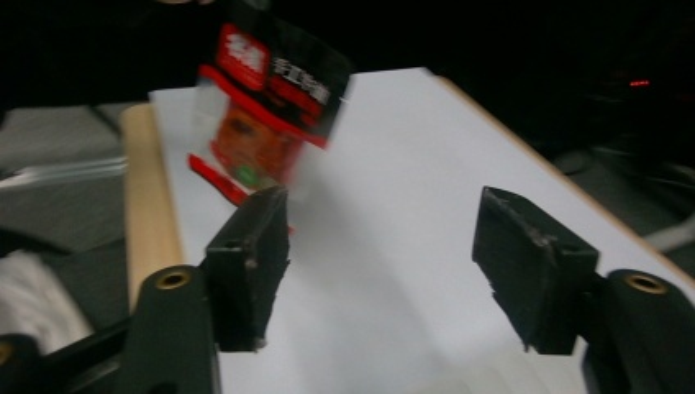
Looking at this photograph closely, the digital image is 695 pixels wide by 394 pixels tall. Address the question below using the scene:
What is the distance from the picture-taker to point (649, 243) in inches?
52.92

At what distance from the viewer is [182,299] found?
61mm

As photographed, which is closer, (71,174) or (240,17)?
(240,17)

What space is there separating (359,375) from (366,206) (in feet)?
0.63

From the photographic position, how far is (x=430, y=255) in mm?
382

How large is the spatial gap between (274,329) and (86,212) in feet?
3.77

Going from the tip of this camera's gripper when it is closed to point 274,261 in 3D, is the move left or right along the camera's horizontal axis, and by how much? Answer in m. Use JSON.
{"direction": "left", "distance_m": 0.026}

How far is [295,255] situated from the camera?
361 millimetres

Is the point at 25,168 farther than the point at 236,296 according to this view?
Yes

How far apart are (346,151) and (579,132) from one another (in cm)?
169.0

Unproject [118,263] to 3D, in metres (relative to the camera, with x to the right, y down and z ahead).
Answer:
(-0.254, 0.074, 0.394)

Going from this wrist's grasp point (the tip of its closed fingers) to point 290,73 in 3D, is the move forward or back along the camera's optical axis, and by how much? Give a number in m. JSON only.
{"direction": "forward", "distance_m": 0.106}

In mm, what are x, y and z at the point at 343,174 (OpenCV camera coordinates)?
(-4, -28, 459)

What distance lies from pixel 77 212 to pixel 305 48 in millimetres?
1262

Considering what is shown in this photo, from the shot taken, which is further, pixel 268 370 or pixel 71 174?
pixel 71 174

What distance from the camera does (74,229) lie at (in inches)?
42.98

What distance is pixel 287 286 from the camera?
1.097 feet

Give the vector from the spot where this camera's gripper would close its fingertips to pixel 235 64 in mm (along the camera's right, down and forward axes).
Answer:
(-84, -95, 127)

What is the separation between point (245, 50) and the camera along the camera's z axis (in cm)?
23.1

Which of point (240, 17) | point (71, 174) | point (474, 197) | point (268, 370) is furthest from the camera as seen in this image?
point (71, 174)

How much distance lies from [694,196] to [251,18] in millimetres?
2102

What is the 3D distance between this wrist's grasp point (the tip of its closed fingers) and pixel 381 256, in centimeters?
26.7

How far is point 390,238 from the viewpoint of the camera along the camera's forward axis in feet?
1.29

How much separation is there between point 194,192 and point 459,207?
0.32m

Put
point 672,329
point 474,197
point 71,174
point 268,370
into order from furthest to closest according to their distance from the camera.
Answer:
point 71,174, point 474,197, point 268,370, point 672,329

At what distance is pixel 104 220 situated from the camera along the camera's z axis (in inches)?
44.38

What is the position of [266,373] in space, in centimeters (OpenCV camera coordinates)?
(-6.3, 13.8, 27.7)
